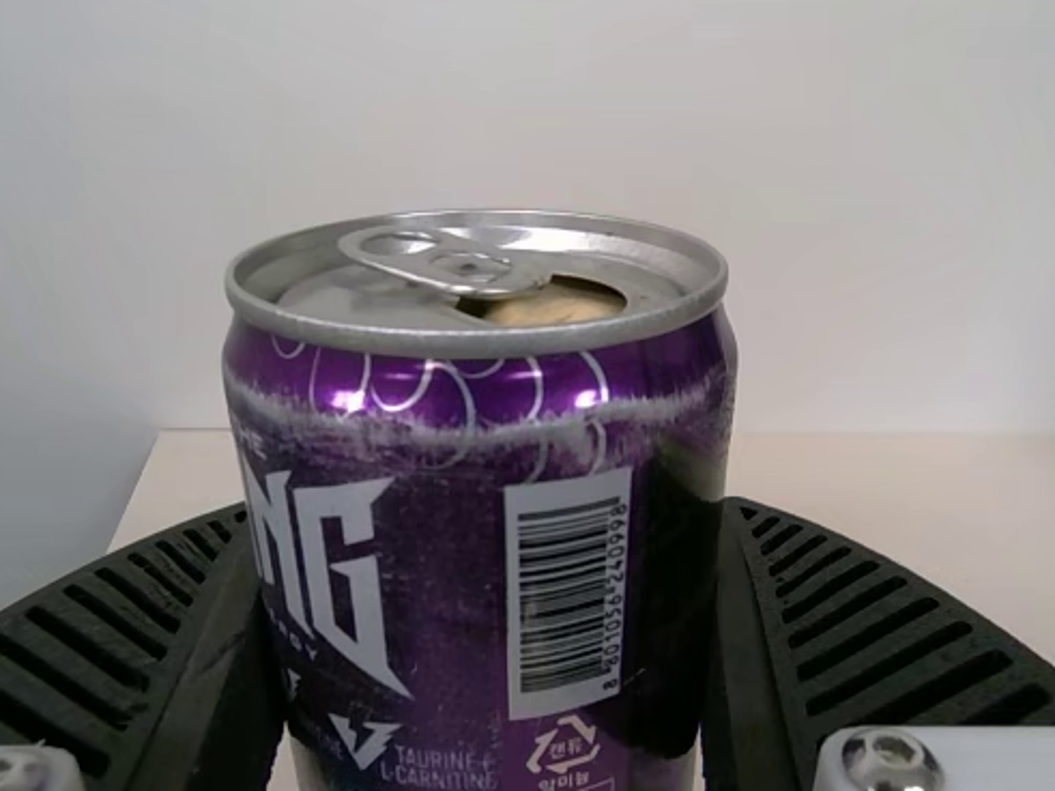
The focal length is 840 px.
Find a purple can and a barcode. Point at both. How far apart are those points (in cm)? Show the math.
Purple can: at (447, 452), depth ≈ 7.5 cm
Barcode: at (570, 592), depth ≈ 8.4 cm
Gap in the image plane ≈ 1.8 cm
Depth gap = 8.4 − 7.5 = 0.9 cm
Total distance = √(gap in the image plane² + depth gap²) = √(1.8² + 0.9²) = 2.0 cm
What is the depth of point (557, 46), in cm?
28.5
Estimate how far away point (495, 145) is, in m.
0.304
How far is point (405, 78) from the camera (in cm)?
28.7
